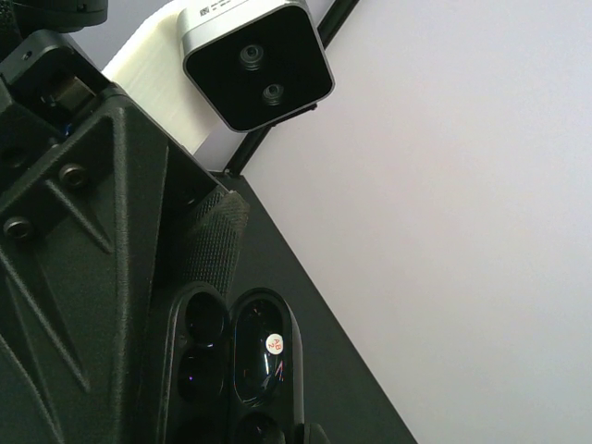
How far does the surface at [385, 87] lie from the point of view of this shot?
I'd say 29.5 in.

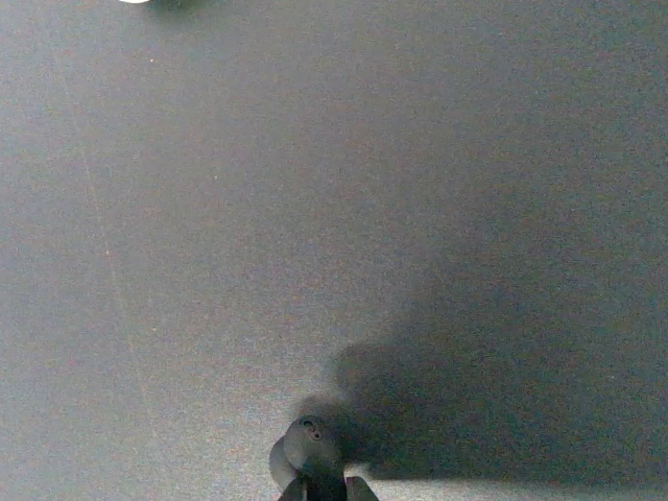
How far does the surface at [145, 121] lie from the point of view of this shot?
I'd say 5.9 in.

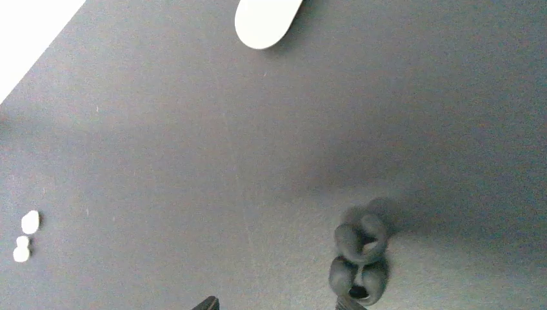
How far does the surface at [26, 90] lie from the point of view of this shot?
I'd say 18.4 in.

